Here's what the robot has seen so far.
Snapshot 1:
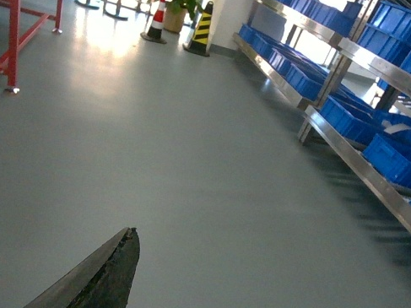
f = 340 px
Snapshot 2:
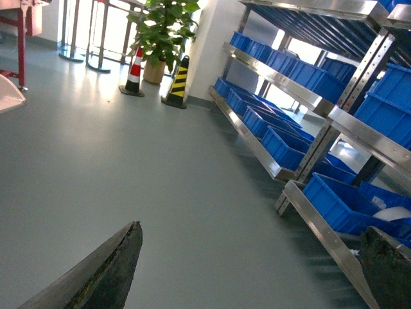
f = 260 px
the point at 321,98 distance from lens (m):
1.64
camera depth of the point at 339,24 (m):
1.84
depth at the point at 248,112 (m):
2.51
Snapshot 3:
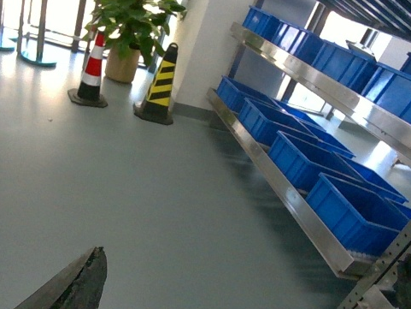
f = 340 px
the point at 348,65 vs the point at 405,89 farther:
point at 348,65
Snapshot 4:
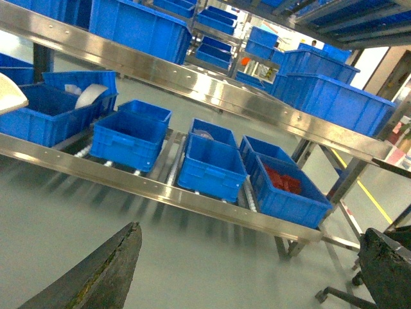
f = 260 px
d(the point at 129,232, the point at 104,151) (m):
1.33
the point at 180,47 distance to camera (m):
1.05
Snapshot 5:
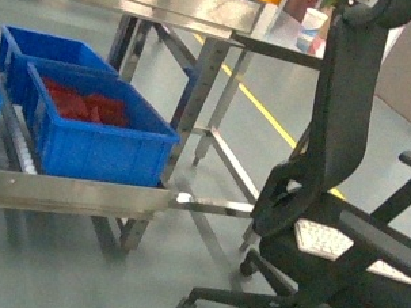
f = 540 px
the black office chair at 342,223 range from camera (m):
1.27
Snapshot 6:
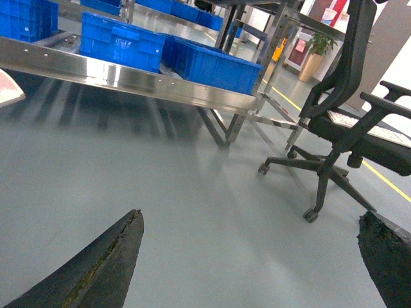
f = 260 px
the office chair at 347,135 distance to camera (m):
1.13
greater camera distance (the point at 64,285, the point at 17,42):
point at 17,42
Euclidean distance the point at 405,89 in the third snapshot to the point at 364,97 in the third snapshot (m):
0.18
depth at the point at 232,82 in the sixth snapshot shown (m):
1.28
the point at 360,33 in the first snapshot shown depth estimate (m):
2.38
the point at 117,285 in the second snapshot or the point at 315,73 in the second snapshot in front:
point at 117,285 in the second snapshot
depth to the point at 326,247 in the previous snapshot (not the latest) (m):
1.47
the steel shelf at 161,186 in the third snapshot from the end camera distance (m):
1.28
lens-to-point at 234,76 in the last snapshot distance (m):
1.27
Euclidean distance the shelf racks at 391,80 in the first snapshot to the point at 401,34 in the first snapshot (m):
0.32
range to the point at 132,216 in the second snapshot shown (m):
1.53
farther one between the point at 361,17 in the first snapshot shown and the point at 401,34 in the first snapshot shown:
point at 361,17 in the first snapshot shown
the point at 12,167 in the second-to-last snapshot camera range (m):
1.43
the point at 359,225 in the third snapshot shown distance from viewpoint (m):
1.45
